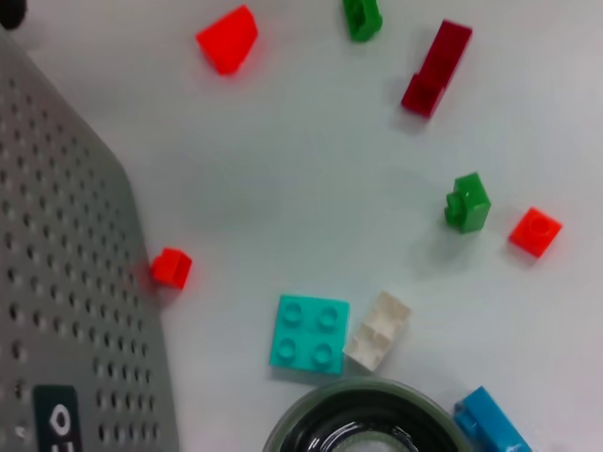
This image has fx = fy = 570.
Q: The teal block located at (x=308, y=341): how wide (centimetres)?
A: 3.0
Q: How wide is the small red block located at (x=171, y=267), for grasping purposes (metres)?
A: 0.016
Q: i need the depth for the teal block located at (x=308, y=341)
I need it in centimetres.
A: 24.2
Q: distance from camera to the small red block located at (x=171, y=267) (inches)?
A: 10.1
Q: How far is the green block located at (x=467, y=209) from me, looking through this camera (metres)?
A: 0.229
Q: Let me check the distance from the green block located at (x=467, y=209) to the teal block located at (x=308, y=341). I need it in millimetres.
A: 85
